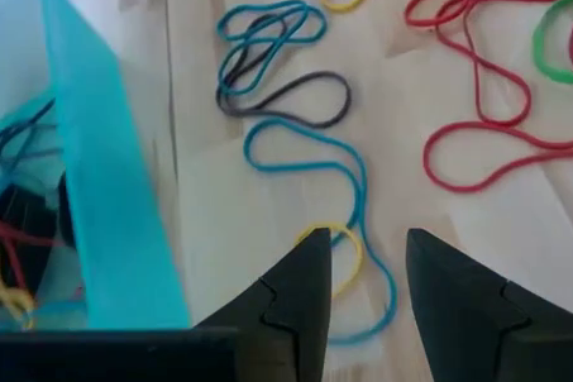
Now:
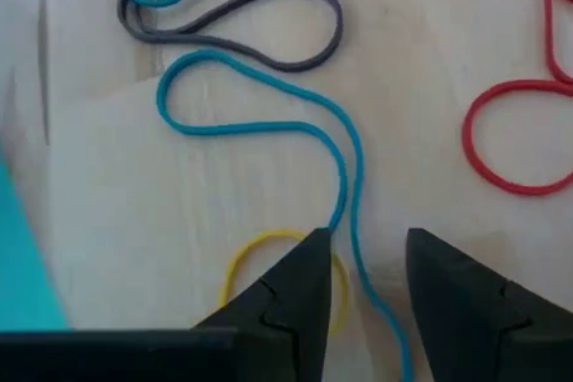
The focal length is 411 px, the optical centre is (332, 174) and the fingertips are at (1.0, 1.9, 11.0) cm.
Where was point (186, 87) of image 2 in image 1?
[260, 142]
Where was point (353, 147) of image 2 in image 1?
[360, 169]
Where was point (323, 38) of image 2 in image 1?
[338, 105]
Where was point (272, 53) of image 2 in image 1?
[308, 117]
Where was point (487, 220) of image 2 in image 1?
[439, 208]
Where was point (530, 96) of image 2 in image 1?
[466, 132]
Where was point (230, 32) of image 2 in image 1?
[283, 106]
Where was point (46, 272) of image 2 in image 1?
[178, 261]
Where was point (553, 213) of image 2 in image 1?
[480, 202]
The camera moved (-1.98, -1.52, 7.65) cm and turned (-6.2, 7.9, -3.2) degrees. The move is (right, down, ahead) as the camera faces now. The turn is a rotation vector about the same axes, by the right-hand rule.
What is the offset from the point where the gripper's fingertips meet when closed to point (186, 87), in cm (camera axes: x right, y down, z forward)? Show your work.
Match in image 1: (260, 142)
Lens distortion: small, but the point shifts too little to triangulate reliably
Depth by eye ≈ 13.6 cm
Right of the camera = (x - centre x) × depth / focal length = (186 - 332) × 13.6 / 411 = -4.8 cm
Down from the camera = (y - centre y) × depth / focal length = (87 - 174) × 13.6 / 411 = -2.9 cm
From the fingertips = (right, down, depth) - fingertips = (-4.8, -2.9, 13.6) - (1.0, 1.9, 11.0) = (-5.8, -4.8, 2.6) cm
Between the fingers? no
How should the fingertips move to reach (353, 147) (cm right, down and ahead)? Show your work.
Match in image 1: (360, 169)
Lens distortion: small
With the camera's turn undone = (360, 169) rotated by (6.2, -7.9, 3.2) degrees = (305, 124)
Parallax in x = 305 - 353 = -48 px
Pixels from centre = 305 - 332 = -27 px
Depth = (focal length × move right - pixels from centre × move ahead) / parallax = (411 × (-1.98) - (-27) × 7.65) / (-48) = (-813.78 - (-206.55)) / (-48) = -607.23 / (-48) = 12.7 cm
Right of the camera = (x - centre x) × depth / focal length = (353 - 332) × 12.7 / 411 = 0.6 cm
Down from the camera = (y - centre y) × depth / focal length = (147 - 174) × 12.7 / 411 = -0.8 cm
From the fingertips = (right, down, depth) - fingertips = (0.6, -0.8, 12.7) - (1.0, 1.9, 11.0) = (-0.4, -2.7, 1.7) cm
Between the fingers? no
